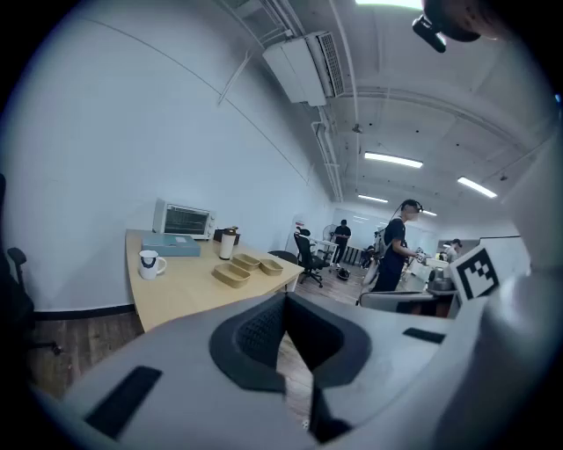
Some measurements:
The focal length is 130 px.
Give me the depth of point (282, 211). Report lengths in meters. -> The camera is 2.55 m from point (282, 211).
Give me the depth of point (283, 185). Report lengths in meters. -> The camera is 2.37 m from point (283, 185).
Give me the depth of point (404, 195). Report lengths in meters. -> The camera is 4.25 m from point (404, 195).
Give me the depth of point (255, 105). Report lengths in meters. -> The camera is 1.33 m from point (255, 105).
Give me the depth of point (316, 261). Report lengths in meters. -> The camera is 2.49 m from point (316, 261).
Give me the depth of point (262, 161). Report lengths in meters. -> The camera is 1.75 m from point (262, 161).
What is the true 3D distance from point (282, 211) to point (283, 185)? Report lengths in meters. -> 0.49 m or so.
